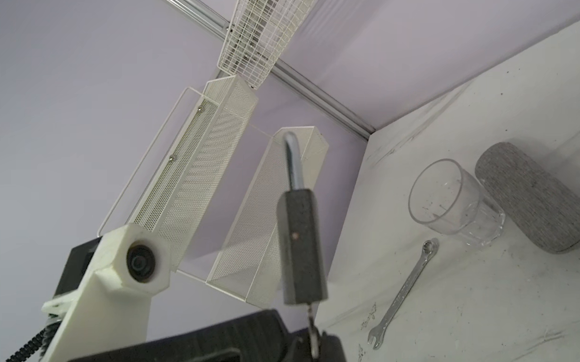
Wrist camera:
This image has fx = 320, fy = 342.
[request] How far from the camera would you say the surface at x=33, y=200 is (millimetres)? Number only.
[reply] 557
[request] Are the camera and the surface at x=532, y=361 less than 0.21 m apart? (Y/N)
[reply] N.
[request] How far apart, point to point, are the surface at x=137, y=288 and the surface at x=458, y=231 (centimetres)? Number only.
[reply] 34.0
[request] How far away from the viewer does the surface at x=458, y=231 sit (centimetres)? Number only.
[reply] 36.5
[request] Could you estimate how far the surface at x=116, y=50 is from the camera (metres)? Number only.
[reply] 0.653
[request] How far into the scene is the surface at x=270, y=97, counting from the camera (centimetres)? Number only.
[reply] 77.4
